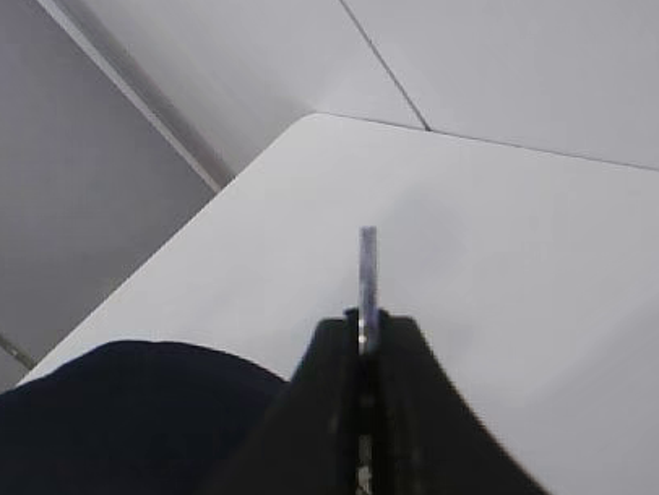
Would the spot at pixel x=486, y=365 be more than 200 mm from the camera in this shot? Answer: yes
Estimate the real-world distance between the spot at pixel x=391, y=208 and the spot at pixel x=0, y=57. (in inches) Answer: approx. 28.8 in
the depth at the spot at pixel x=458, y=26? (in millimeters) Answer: approx. 460 mm
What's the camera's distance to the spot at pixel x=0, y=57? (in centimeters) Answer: approx. 106.2 cm
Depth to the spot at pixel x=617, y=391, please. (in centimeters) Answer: approx. 34.1 cm
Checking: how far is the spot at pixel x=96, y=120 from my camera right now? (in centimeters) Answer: approx. 115.9 cm
